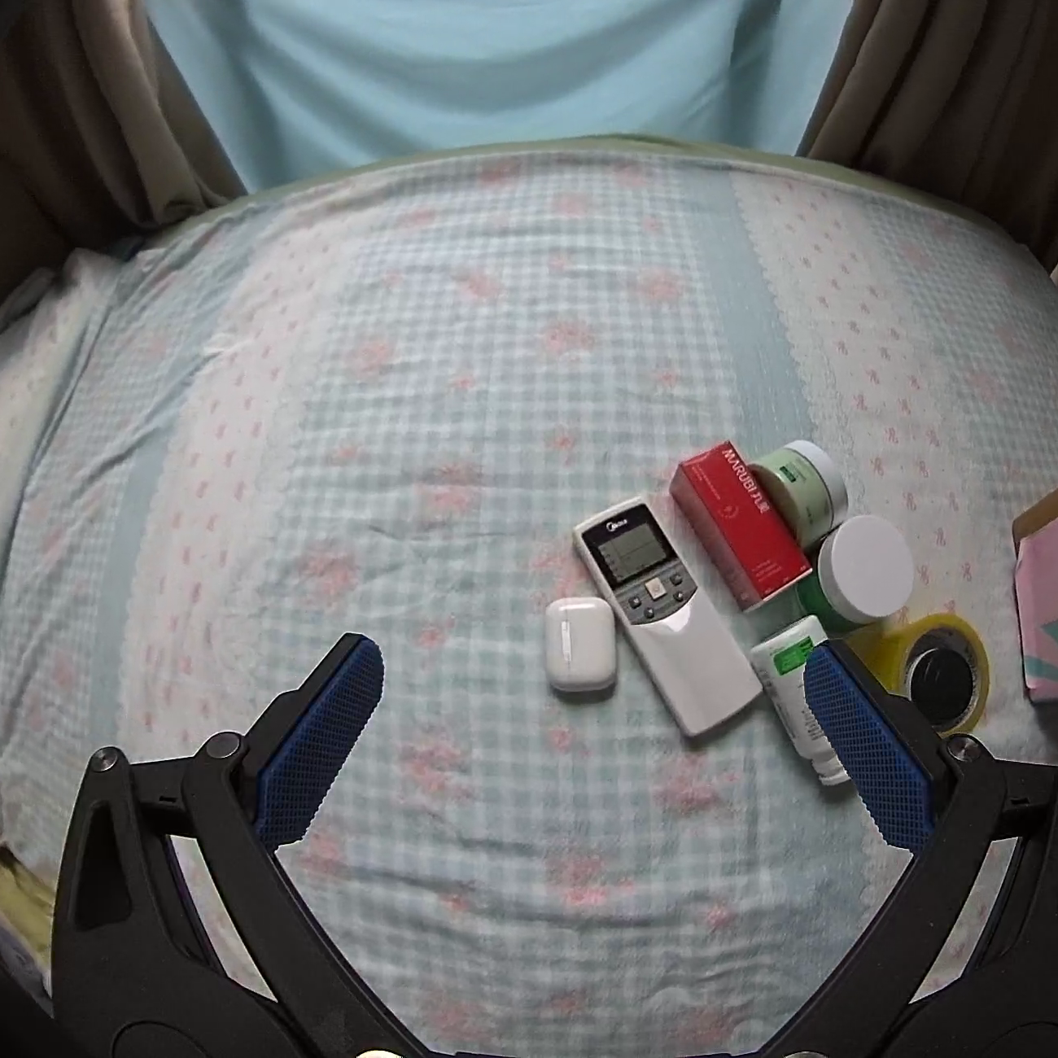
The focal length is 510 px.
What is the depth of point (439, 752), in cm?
28.4
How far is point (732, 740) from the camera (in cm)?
29.8
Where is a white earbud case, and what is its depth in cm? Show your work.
Pixel: (580, 656)
Edge pixels: (578, 597), (582, 694)
Size in pixels = √((582 - 578)² + (694 - 597)²) = 97 px
Physical size ≈ 6.2 cm
Depth = focal length × physical size / size in pixels = 510 × 6.2 / 97 = 32.6 cm
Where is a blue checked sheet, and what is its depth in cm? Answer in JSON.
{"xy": [352, 408], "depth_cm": 38.2}
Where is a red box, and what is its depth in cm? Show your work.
Pixel: (739, 522)
Edge pixels: (696, 455), (779, 592)
Size in pixels = √((779 - 696)² + (592 - 455)²) = 160 px
Physical size ≈ 10.4 cm
Depth = focal length × physical size / size in pixels = 510 × 10.4 / 160 = 33.1 cm
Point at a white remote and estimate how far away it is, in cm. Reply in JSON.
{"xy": [666, 615], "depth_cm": 31.3}
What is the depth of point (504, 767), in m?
0.283
